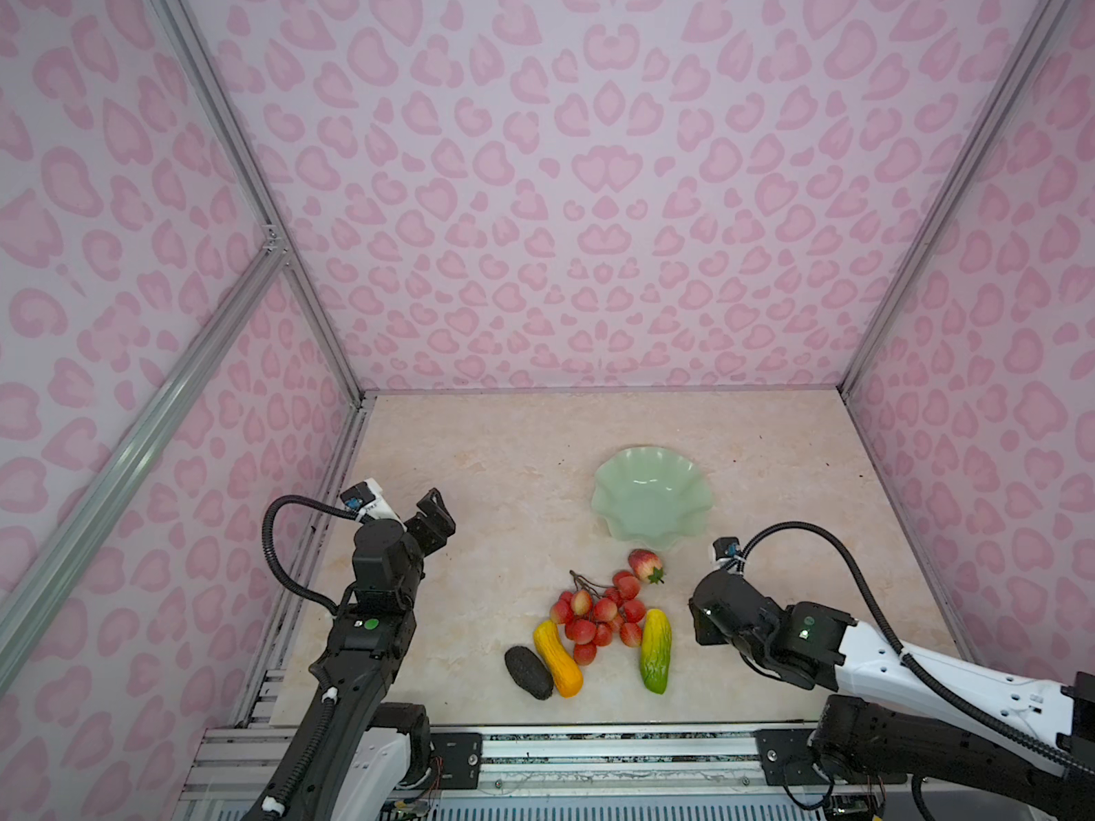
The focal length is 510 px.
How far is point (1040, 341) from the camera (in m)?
0.772
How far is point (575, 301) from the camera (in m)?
1.089
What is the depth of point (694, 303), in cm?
109.4
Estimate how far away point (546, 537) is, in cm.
99.3
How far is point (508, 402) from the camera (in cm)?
122.2
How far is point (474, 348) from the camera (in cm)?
117.9
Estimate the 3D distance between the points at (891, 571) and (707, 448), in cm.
40.7
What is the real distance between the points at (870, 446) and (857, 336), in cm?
25.4
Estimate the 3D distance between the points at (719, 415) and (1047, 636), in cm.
66.1
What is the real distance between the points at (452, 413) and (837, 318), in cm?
89.0
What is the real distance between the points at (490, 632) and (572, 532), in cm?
23.5
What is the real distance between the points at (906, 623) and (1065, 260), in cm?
60.2
